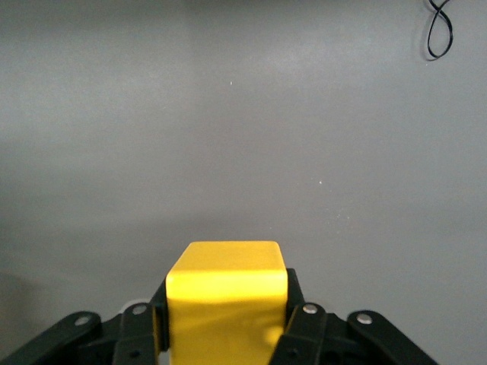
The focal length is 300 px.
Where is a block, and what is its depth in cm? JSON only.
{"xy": [225, 281], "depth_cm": 12.5}
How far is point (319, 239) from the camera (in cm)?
56.1
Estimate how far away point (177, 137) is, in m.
0.529
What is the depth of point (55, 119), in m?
0.531
